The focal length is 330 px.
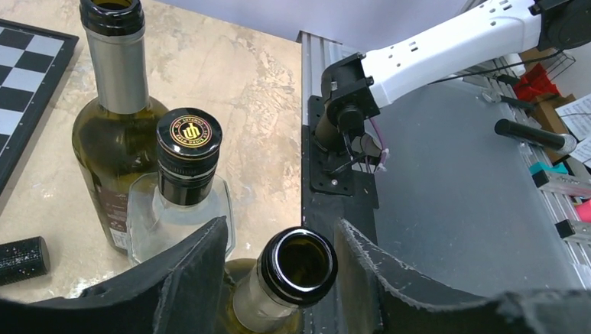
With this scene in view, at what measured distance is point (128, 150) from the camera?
0.730 feet

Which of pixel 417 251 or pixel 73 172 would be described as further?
pixel 417 251

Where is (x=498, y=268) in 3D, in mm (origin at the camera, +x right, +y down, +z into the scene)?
(327, 164, 518)

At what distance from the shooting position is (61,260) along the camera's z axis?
13.52 inches

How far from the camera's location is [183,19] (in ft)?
2.044

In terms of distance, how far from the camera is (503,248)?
545 mm

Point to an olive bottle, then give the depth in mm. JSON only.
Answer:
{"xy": [114, 55], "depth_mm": 172}

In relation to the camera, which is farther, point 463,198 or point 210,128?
point 463,198

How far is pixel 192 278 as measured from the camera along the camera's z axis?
3.57 inches

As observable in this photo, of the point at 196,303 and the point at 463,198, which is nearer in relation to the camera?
the point at 196,303

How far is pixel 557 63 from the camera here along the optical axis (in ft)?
7.728

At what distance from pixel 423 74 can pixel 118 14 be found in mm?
354

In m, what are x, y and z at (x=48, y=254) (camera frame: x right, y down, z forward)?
(-0.260, 0.092, 0.342)

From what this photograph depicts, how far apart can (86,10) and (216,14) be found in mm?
570

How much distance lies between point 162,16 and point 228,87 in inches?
7.91

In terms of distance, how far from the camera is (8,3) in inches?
20.16

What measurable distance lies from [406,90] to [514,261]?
1.170 feet

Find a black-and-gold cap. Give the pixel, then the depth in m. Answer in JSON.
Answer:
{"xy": [188, 139], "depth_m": 0.146}

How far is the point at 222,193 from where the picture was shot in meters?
0.220
